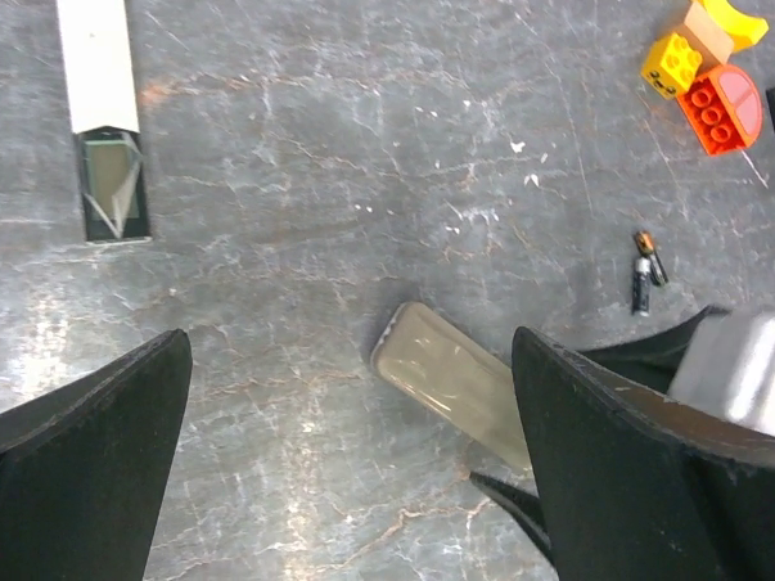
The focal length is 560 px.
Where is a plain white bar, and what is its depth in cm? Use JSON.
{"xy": [97, 53], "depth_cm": 25.9}
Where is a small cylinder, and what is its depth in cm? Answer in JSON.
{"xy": [641, 271], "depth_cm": 39.9}
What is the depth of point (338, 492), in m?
0.317
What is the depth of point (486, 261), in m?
0.360
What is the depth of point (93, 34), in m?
0.259
